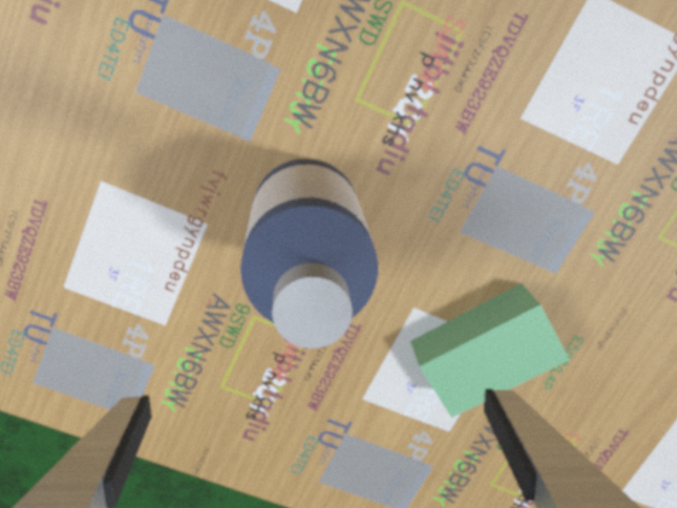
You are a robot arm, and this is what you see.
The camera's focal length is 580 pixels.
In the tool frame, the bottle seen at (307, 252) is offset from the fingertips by 0.1 inches left, 0.4 inches up and 3.3 inches forward.
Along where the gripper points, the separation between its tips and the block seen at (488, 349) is 6.6 inches.
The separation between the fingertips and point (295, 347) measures 8.5 inches.
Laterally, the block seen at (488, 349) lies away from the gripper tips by 4.0 inches right.
